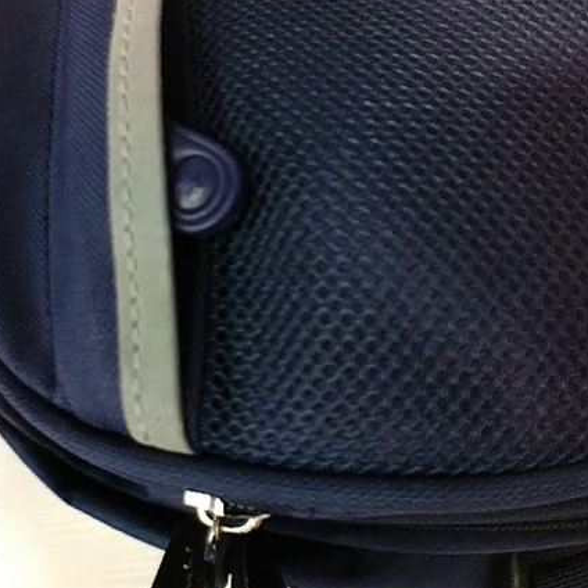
- Estimate how far the navy bag at 307,246 sits to the left or right of the gripper tips. Answer in a sentence.
- I'd say 0.8 cm to the right.
